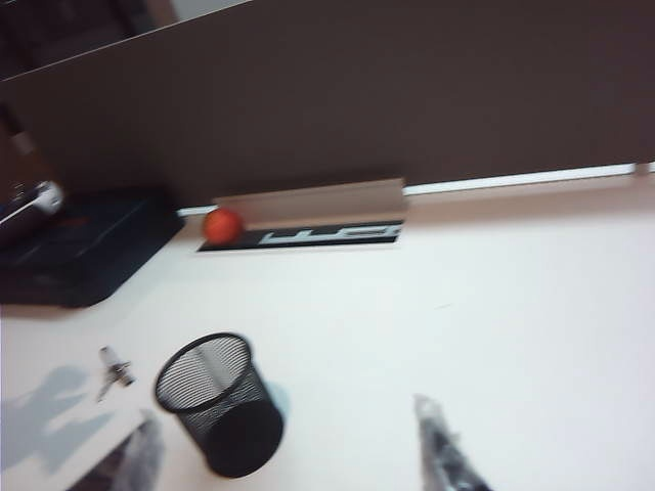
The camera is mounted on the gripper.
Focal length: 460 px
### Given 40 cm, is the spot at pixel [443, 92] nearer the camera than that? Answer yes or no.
No

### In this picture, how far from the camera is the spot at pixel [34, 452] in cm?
The spot at pixel [34, 452] is at a depth of 52.0 cm.

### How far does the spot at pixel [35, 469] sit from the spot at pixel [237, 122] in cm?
The vector from the spot at pixel [237, 122] to the spot at pixel [35, 469] has a length of 55.2 cm.

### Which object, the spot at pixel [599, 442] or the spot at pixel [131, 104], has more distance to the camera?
Between the spot at pixel [599, 442] and the spot at pixel [131, 104], the more distant from the lens is the spot at pixel [131, 104].

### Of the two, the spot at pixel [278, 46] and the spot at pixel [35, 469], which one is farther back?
Of the two, the spot at pixel [278, 46] and the spot at pixel [35, 469], the farther is the spot at pixel [278, 46].

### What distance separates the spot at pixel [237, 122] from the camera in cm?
By my estimate, the spot at pixel [237, 122] is 78.0 cm from the camera.

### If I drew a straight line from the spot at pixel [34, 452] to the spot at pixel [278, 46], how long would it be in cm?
The spot at pixel [34, 452] and the spot at pixel [278, 46] are 60.0 cm apart.

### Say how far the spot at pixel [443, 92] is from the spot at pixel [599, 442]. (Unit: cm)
The spot at pixel [443, 92] and the spot at pixel [599, 442] are 46.3 cm apart.

